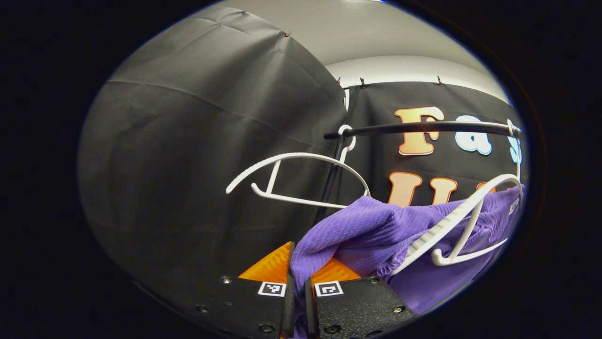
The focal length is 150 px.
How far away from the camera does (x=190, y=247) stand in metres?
0.258

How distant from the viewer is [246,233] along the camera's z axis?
1.269 ft

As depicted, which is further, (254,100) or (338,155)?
(254,100)

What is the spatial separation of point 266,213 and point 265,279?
1.258 feet

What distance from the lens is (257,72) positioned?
0.375m

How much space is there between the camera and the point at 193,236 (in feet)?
0.890

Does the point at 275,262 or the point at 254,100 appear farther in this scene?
the point at 254,100

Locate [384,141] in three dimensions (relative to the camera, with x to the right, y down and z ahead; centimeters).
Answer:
(41.6, -17.2, 65.1)

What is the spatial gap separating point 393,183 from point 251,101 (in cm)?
64.9

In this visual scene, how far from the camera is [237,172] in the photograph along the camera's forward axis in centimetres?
36.8

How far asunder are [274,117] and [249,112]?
9.3 centimetres

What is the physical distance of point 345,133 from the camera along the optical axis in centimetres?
27.4

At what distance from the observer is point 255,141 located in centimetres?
40.2

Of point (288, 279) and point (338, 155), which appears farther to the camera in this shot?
point (338, 155)

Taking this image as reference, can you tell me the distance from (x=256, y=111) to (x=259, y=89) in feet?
0.300

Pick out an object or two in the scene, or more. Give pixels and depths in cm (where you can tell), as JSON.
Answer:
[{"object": "purple knit garment", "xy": [371, 230]}, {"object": "white hanger", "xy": [470, 229]}, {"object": "black rail", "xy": [423, 128], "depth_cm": 16.6}]

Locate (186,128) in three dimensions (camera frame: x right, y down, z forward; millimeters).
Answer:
(-257, -110, 253)

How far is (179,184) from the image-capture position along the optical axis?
254 mm
